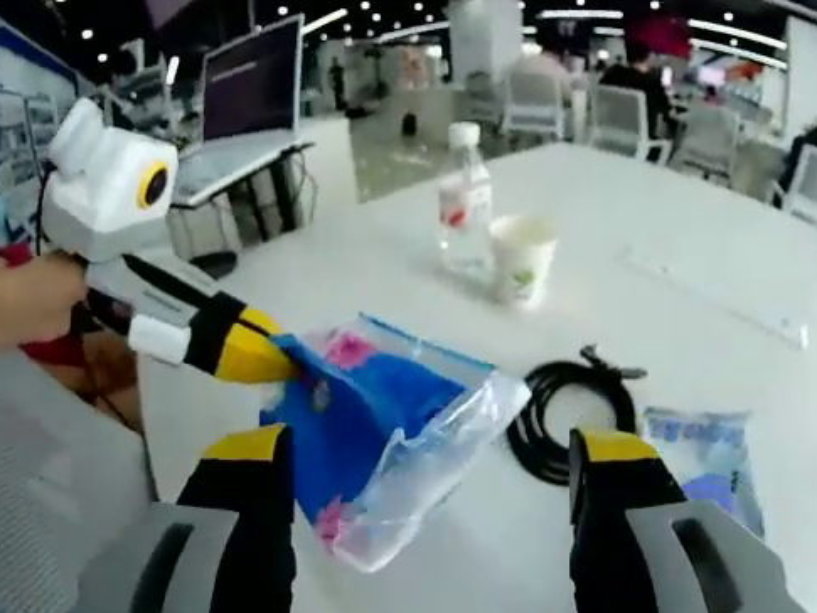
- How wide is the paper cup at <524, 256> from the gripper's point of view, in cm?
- 5.7 cm
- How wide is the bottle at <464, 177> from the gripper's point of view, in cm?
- 5.6 cm
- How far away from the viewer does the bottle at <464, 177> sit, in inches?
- 14.6 in
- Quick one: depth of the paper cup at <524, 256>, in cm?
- 33.0 cm
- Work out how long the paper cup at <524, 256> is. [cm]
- 9.7 cm
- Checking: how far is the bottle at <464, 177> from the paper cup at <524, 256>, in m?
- 0.110 m
